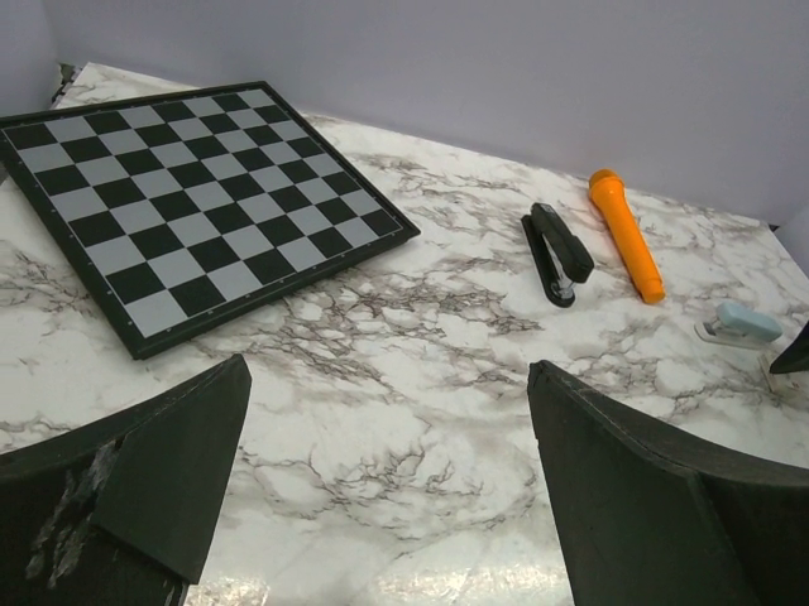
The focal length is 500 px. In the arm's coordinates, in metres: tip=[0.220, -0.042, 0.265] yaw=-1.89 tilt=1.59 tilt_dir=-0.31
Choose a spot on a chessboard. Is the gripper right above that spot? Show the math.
Chessboard: at (195, 207)
Going straight down, the gripper lands at: (291, 572)
Error right in the image ≈ -0.143 m
Error up in the image ≈ 0.306 m
Image right, in the arm's axes = (cos(yaw), sin(yaw)) = (cos(-1.89), sin(-1.89)) = (-0.314, -0.949)
Image up, in the arm's axes = (-sin(yaw), cos(yaw)) = (0.949, -0.314)
Move = error right · image right + error up · image up = -0.143 · (-0.314, -0.949) + 0.306 · (0.949, -0.314) = (0.335, 0.040) m
Target = tip + move = (0.220, -0.042) + (0.335, 0.040) = (0.555, -0.002) m
Length of the move = √(0.335² + 0.040²) = 0.337 m
Lined up (within 0.02 m)? 0.337 ≥ 0.02, so no
